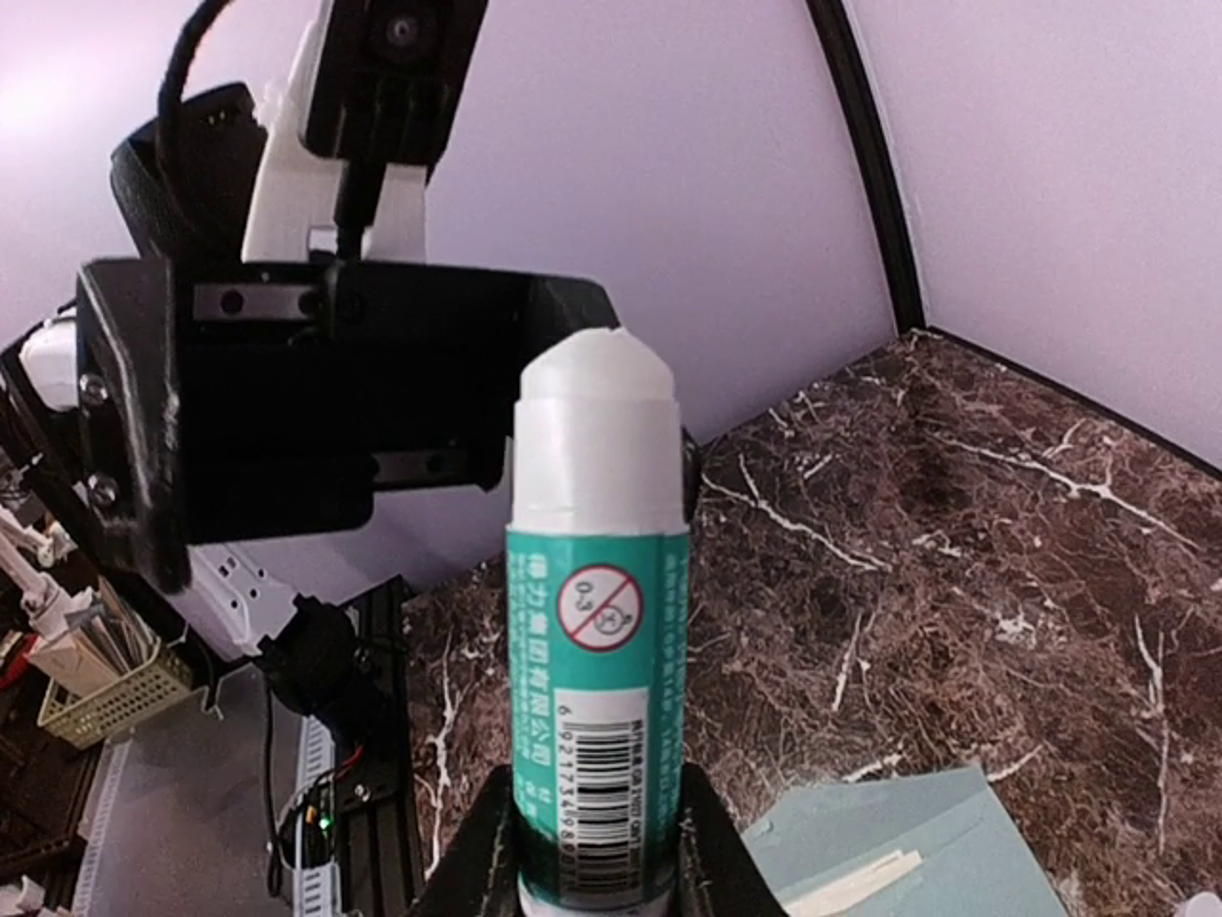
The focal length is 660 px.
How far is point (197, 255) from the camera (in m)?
0.179
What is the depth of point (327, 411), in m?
0.156
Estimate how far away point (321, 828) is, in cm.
47.0
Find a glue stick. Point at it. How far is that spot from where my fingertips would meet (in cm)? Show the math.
Where the fingertips would meet: at (595, 792), depth ≈ 9.4 cm
Glue stick: at (596, 530), depth ≈ 7.2 cm
Forward = object depth − fingertip depth = 7.2 − 9.4 = -2.2 cm
Right of the fingertips ≈ 0.0 cm
Down from the fingertips ≈ -4.4 cm
Straight-line distance = √(forward² + right² + down²) = √((-2.2)² + 0.0² + (-4.4)²) = 4.9 cm
